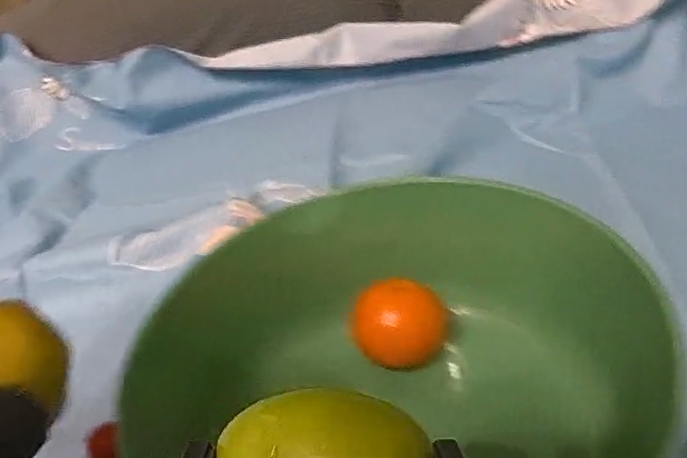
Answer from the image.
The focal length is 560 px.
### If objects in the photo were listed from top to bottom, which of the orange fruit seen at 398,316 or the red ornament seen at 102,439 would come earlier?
The orange fruit.

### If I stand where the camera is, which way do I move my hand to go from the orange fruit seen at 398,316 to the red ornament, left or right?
Left.

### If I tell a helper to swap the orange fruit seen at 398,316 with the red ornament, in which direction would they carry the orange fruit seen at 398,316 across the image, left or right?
Left.

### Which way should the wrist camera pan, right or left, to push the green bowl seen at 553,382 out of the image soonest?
Left.

